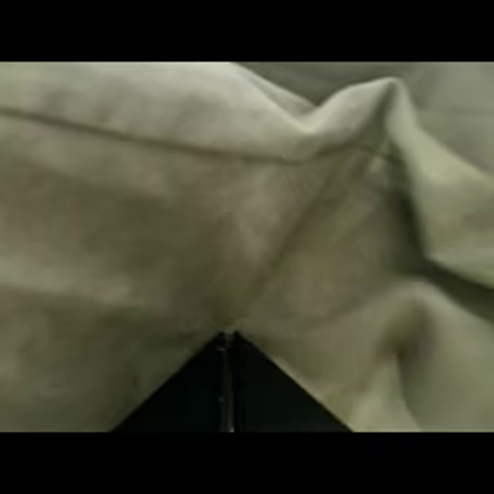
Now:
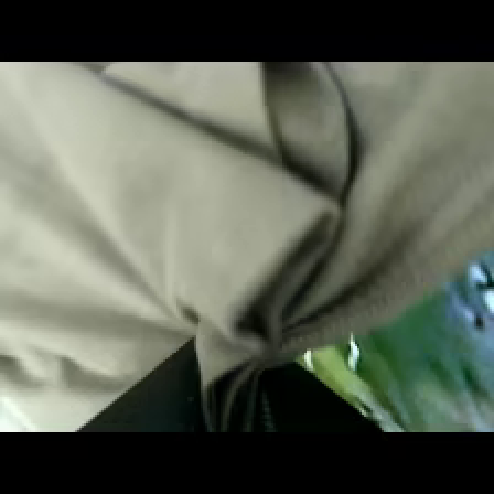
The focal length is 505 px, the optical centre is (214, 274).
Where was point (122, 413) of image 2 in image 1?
on the gripper
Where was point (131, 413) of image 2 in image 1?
on the gripper
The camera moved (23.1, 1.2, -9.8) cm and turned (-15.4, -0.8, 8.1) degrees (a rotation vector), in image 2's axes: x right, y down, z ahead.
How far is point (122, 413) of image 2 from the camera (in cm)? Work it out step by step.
In image 1: it moves with the camera, so can't triangulate
Depth ≈ 10.8 cm
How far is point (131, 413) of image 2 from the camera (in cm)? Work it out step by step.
In image 1: it moves with the camera, so can't triangulate
Depth ≈ 10.8 cm
